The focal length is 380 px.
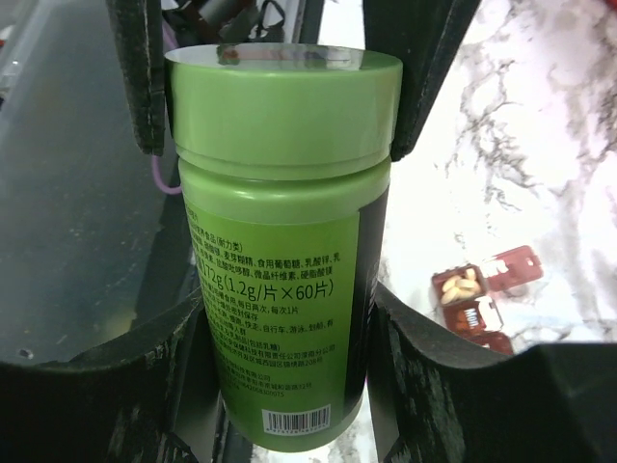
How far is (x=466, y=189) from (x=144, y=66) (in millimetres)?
337

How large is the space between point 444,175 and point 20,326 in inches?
20.06

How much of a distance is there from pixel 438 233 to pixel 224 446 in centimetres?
27.1

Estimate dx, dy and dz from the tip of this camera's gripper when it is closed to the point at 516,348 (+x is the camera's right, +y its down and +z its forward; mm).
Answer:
(168, 71, 148)

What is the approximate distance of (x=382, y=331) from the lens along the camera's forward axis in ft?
0.338

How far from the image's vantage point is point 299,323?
0.087 meters

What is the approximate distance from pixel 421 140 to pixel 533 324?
201mm

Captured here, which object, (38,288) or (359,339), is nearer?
(359,339)

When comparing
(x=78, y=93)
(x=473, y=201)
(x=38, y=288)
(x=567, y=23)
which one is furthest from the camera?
(x=78, y=93)

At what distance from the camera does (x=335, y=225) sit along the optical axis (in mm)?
76

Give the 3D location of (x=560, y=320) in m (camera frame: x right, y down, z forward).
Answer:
(0.197, 0.069, 0.295)

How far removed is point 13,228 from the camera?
51.2 cm

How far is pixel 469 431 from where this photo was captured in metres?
0.055

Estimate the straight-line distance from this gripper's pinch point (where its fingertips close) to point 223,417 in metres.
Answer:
0.257

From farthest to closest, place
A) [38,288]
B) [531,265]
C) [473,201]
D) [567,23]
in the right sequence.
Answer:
[38,288] > [567,23] > [473,201] > [531,265]

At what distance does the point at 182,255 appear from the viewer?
41.6 cm

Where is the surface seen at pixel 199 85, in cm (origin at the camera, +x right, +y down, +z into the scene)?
(-1.9, -2.5, 6.5)

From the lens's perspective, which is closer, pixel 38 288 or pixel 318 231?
pixel 318 231

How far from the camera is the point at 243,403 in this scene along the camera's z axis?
0.108 m

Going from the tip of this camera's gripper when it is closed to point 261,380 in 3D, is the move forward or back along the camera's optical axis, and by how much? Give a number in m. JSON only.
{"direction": "back", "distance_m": 0.050}

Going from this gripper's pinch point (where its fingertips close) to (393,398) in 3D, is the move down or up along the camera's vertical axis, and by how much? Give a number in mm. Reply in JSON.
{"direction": "down", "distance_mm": 21}

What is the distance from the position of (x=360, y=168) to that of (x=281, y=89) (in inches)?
0.85

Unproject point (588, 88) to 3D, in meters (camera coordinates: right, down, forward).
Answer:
(0.266, -0.139, 0.358)

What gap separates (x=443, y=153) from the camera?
376 mm

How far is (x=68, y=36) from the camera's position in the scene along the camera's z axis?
654 millimetres

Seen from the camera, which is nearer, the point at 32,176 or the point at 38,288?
the point at 38,288

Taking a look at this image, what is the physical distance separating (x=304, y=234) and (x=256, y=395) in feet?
0.176
